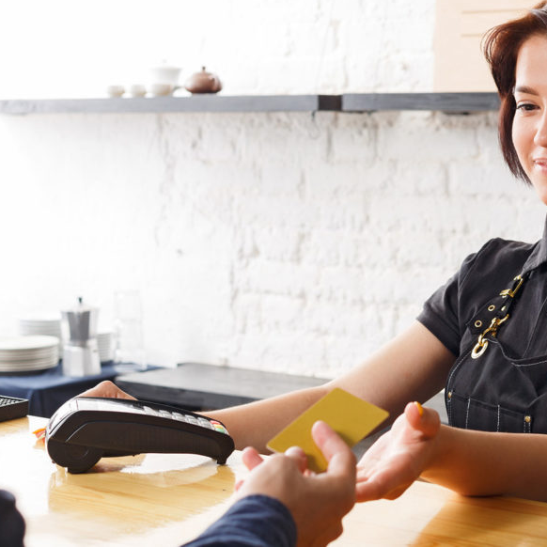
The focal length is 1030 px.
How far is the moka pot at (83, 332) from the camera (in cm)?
350.8
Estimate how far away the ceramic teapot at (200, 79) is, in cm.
345.5
